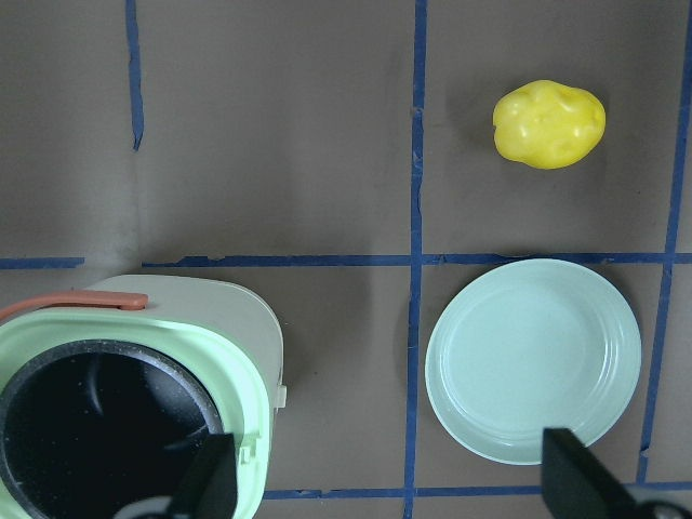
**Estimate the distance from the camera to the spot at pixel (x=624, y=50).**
It's roughly 43.0 cm from the lens.

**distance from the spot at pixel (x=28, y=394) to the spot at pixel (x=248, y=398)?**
Roughly 14.0 cm.

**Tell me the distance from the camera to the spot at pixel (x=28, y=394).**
30.9 cm from the camera.

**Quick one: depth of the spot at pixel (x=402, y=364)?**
About 47.8 cm from the camera.

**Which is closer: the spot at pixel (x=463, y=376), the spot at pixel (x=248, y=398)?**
The spot at pixel (x=248, y=398) sits closer.

